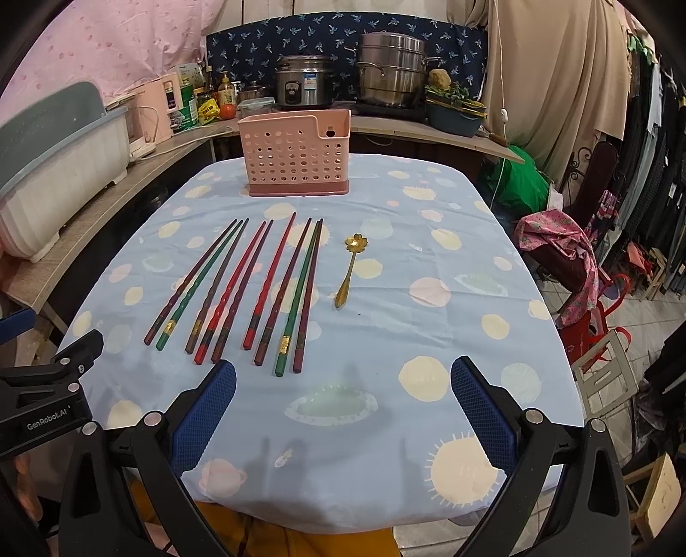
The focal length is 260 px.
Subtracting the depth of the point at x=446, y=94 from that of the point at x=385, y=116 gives 18.8 centimeters.
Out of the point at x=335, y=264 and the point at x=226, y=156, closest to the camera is the point at x=335, y=264.
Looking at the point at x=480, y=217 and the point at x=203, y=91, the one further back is the point at x=203, y=91.
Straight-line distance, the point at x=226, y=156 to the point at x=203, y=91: 49.4 centimeters.
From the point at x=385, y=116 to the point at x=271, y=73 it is 73.0 centimeters.
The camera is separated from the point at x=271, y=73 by 102.1 centimeters.
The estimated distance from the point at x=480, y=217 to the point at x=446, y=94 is 60.9 centimeters.
